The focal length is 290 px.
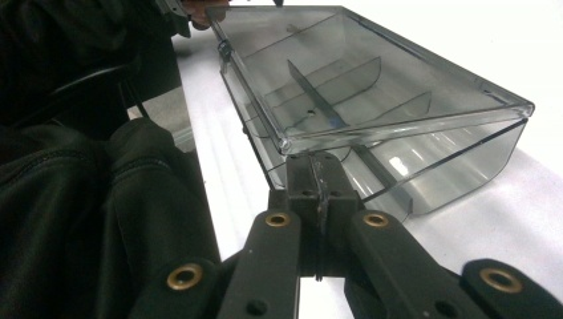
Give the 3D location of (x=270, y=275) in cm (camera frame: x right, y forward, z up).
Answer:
(-0.2, 5.4, -2.2)

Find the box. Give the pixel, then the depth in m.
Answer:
(371, 85), 0.246 m

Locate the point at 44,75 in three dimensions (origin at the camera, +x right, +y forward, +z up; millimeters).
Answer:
(-306, 370, 109)

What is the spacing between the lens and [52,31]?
0.348 metres

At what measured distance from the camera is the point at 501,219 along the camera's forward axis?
5.87 inches

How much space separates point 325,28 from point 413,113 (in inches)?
4.91

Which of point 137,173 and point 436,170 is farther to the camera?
point 137,173

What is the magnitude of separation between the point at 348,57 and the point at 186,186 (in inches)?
7.45

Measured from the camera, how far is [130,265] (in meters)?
0.178

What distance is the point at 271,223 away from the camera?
0.071 metres

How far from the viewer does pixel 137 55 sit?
412 millimetres

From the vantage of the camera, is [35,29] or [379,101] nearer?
[379,101]

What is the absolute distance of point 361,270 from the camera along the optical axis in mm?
68

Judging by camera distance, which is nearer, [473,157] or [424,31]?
[473,157]

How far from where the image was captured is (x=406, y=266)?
0.055 meters

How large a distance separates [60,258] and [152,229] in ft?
0.163

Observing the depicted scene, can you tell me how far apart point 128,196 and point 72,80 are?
0.298 meters

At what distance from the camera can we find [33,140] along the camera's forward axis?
0.848ft
